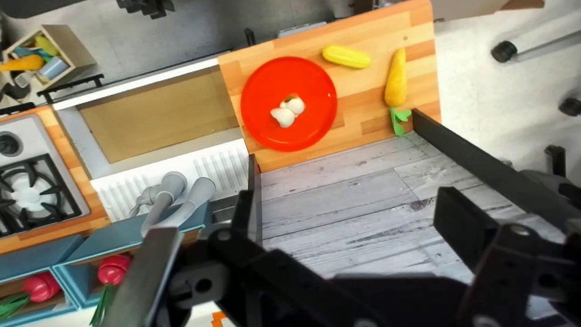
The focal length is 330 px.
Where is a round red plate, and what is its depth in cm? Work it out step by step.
Location: (289, 75)
Endpoints: (241, 104), (337, 104)
Apparent size = 337 - 241 = 96 px
Actual size ≈ 17.5 cm
Depth = focal length · actual size / apparent size = 330 · 17.5 / 96 = 60.2 cm
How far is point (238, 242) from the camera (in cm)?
11.0
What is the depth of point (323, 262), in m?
0.404
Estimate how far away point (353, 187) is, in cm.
53.6
